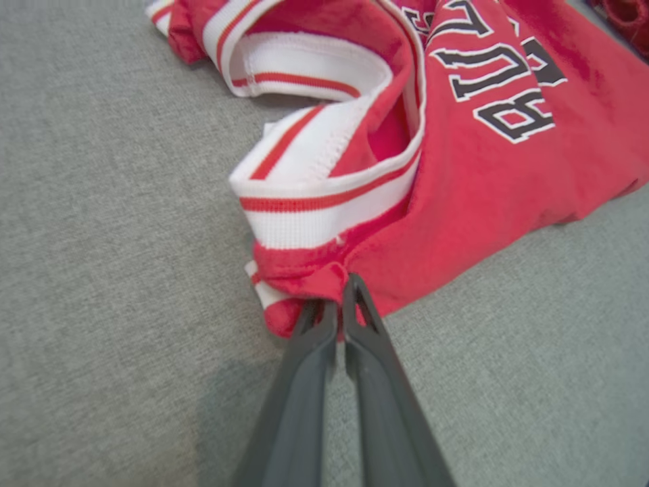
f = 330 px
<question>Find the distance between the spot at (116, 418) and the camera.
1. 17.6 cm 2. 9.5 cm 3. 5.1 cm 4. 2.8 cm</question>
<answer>2.</answer>
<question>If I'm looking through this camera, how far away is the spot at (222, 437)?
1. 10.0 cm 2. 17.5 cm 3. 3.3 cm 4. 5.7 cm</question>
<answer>1.</answer>
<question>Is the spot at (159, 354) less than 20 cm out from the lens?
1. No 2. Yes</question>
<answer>2.</answer>
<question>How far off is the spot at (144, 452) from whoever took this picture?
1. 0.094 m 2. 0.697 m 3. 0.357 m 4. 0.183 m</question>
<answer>1.</answer>
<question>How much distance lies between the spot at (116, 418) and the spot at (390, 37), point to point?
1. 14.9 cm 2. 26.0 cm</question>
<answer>1.</answer>
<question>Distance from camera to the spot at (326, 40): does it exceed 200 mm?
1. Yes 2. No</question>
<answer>2.</answer>
